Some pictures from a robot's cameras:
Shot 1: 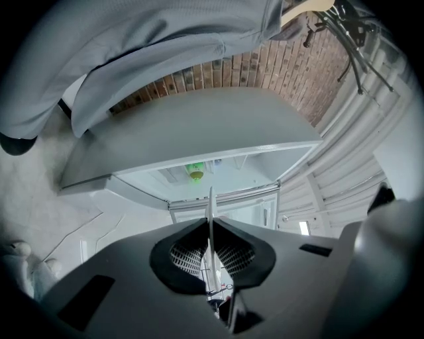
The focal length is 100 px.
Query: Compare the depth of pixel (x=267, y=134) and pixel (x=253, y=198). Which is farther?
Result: Pixel (x=253, y=198)
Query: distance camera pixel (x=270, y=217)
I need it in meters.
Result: About 0.674 metres
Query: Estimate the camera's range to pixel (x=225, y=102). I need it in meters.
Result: About 0.392 metres
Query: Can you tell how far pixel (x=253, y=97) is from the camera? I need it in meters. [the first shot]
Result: About 0.422 metres
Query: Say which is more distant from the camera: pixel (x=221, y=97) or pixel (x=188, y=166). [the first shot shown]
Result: Pixel (x=188, y=166)
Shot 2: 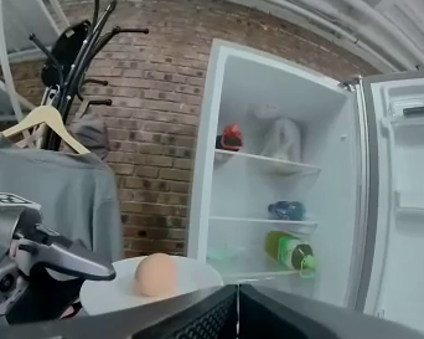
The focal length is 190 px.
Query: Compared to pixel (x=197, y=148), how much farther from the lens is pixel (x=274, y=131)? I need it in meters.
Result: About 0.325 metres
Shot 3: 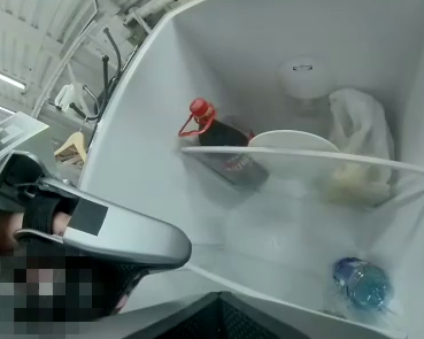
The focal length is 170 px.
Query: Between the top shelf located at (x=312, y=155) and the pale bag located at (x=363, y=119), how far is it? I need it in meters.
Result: About 0.178 metres
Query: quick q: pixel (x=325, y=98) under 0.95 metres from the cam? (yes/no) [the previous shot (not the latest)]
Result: Yes
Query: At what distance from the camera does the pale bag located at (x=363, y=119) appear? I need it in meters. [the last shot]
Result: About 0.267 metres
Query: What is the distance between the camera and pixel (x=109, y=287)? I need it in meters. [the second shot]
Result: About 0.162 metres
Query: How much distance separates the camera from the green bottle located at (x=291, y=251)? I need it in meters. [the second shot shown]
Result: About 0.545 metres
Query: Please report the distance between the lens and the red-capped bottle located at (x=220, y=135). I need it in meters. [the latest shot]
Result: About 0.322 metres
